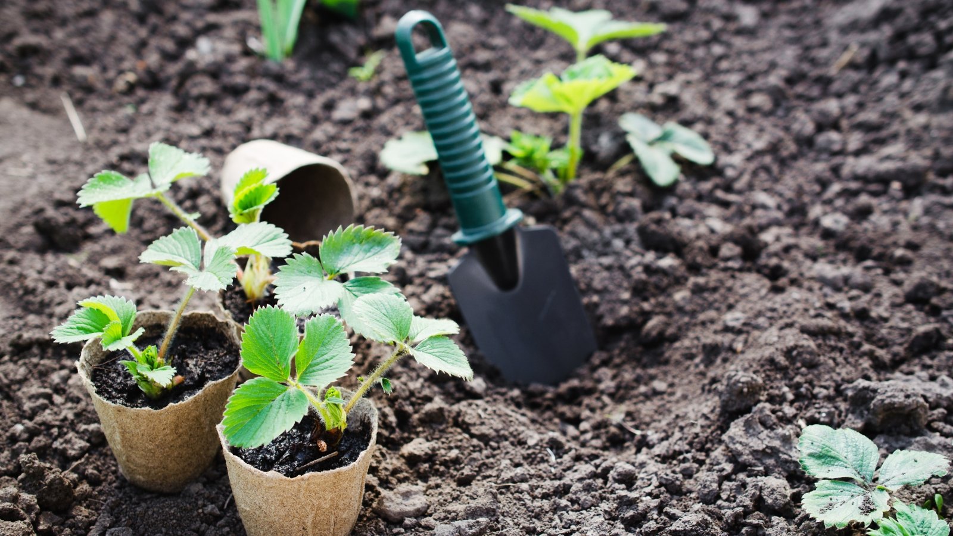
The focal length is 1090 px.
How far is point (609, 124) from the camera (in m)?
0.750
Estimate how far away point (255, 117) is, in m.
0.741
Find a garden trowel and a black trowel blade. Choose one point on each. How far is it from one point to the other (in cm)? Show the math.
Garden trowel: pixel (500, 251), depth ≈ 65.6 cm
Black trowel blade: pixel (526, 312), depth ≈ 66.3 cm
Gap across the image ≈ 4.0 cm
Depth gap = 66.3 − 65.6 = 0.7 cm
Straight-line distance = √(gap across the image² + depth gap²) = √(4.0² + 0.7²) = 4.1 cm
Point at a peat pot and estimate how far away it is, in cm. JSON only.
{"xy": [166, 427], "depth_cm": 51.0}
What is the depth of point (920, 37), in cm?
75.8
